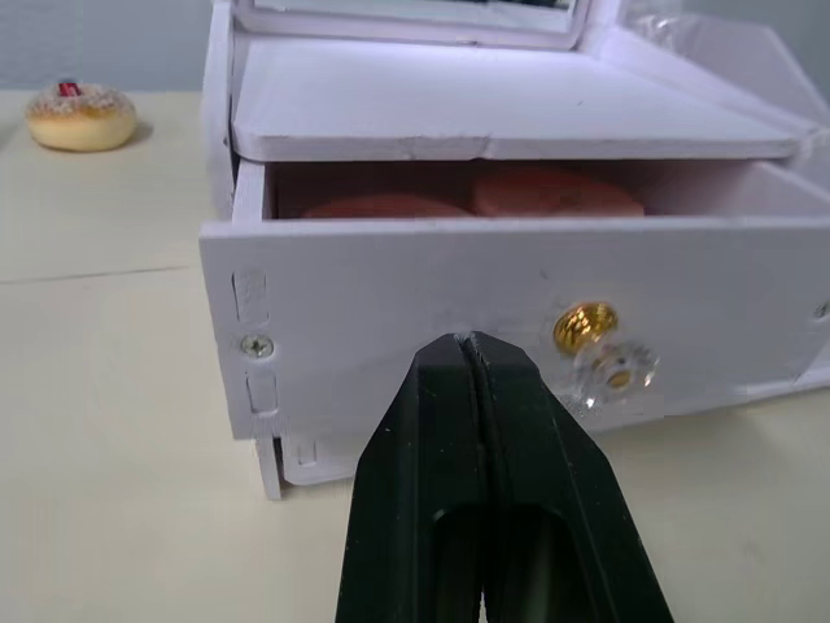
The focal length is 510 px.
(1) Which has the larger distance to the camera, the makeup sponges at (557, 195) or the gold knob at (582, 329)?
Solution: The makeup sponges.
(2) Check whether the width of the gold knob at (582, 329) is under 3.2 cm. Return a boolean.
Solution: True
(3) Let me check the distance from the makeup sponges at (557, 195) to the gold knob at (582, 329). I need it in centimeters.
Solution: Approx. 6.5 cm.
